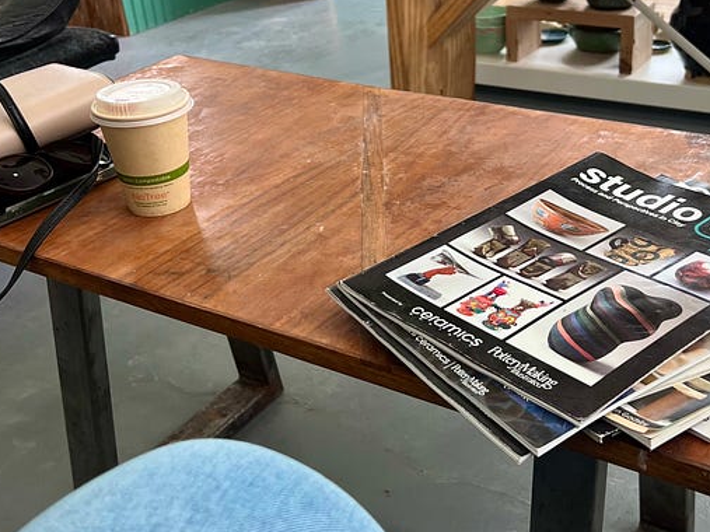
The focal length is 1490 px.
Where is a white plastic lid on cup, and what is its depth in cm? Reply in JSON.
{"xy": [140, 102], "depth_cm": 149.8}
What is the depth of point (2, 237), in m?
1.557
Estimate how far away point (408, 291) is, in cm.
140.1
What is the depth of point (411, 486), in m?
1.884
